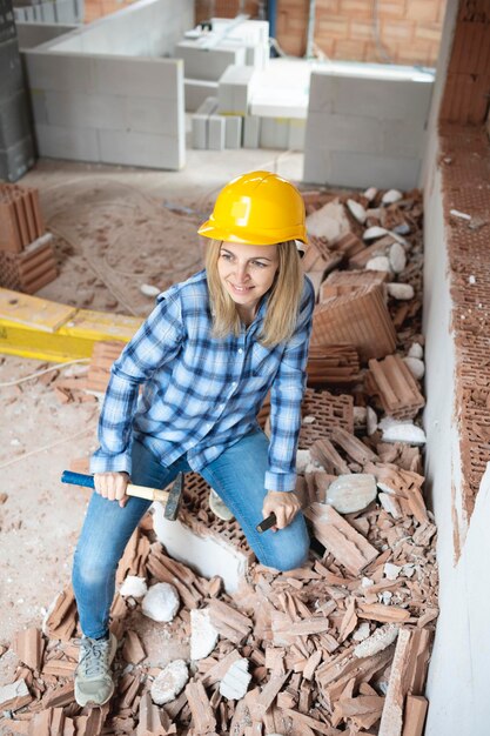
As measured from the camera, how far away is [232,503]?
8.47ft

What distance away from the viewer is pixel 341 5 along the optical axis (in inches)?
468

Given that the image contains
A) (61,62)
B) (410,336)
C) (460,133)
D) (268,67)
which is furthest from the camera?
(268,67)

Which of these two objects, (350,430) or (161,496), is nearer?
(161,496)

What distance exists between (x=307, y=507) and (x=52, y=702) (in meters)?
1.27

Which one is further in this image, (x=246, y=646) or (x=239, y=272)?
(x=246, y=646)

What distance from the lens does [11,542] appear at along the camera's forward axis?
313 centimetres

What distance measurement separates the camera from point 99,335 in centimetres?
419

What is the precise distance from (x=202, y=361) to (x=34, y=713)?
152 cm

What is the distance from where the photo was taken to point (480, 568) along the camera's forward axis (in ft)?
5.40

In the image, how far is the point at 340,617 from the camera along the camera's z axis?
2.36m

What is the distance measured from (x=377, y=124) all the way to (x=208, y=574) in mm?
5618

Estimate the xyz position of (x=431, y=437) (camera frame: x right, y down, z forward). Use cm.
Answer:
(90, 34, 298)

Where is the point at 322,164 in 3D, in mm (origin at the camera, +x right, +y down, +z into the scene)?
(905, -2379, 7219)

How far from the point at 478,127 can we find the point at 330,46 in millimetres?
8062

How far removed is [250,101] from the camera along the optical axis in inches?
328

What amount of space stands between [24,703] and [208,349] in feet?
5.24

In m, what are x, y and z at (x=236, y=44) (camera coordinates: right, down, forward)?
(-0.13, -5.17, 9.88)

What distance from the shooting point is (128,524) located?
94.9 inches

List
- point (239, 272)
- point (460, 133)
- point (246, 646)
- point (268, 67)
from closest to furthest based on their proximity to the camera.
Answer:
1. point (239, 272)
2. point (246, 646)
3. point (460, 133)
4. point (268, 67)

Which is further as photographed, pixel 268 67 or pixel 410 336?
pixel 268 67

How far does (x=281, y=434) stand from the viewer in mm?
2482

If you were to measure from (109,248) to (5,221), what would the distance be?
53.1 inches
